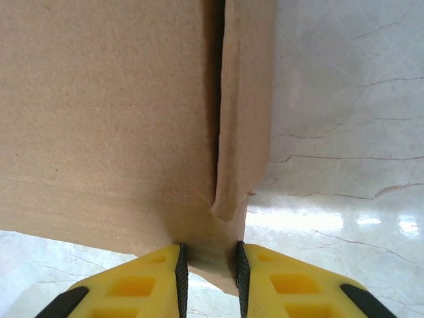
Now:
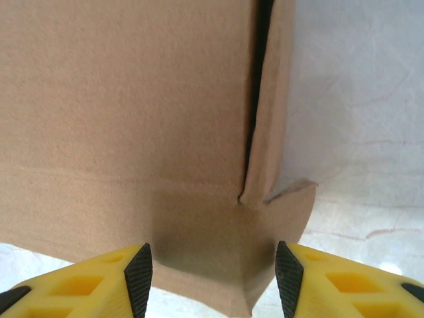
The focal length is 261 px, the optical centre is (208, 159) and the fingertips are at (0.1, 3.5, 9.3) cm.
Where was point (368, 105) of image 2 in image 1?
[375, 34]
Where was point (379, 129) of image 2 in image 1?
[389, 64]
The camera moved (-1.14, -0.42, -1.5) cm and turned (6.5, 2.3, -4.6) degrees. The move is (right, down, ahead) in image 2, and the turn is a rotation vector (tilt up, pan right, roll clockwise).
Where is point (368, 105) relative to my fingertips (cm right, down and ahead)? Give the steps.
Same point in image 1: (375, 34)
Lens distortion: small
With the camera's turn undone = (375, 34) rotated by (-6.5, -2.3, 4.6) degrees = (362, 83)
Disparity in y = 83 − 105 = -22 px
Pixels from centre = 83 − 159 = -76 px
Depth = (focal length × move down − pixels from centre × move ahead) / disparity = (261 × (-0.42) − (-76) × (-1.5)) / (-22) = (-109.62 − 114) / (-22) = -223.62 / (-22) = 10.2 cm
Right of the camera = (x − centre x) × depth / focal length = (368 − 208) × 10.2 / 261 = 6.3 cm
Down from the camera = (y − centre y) × depth / focal length = (105 − 159) × 10.2 / 261 = -2.1 cm
Offset = (right, down, depth) − fingertips = (6.3, -2.1, 10.2) − (0.1, 3.5, 9.3) = (6.2, -5.6, 0.9) cm
Would the fingertips close on that exact spot? no
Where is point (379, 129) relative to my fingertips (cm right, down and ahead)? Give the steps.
Same point in image 1: (389, 64)
Lens distortion: small
With the camera's turn undone = (389, 64) rotated by (-6.5, -2.3, 4.6) degrees = (374, 112)
Disparity in y = 112 − 129 = -17 px
Pixels from centre = 112 − 159 = -47 px
Depth = (focal length × move down − pixels from centre × move ahead) / disparity = (261 × (-0.42) − (-47) × (-1.5)) / (-17) = (-109.62 − 70.5) / (-17) = -180.12 / (-17) = 10.6 cm
Right of the camera = (x − centre x) × depth / focal length = (379 − 208) × 10.6 / 261 = 6.9 cm
Down from the camera = (y − centre y) × depth / focal length = (129 − 159) × 10.6 / 261 = -1.2 cm
Offset = (right, down, depth) − fingertips = (6.9, -1.2, 10.6) − (0.1, 3.5, 9.3) = (6.8, -4.7, 1.3) cm
Would the fingertips close on that exact spot? no
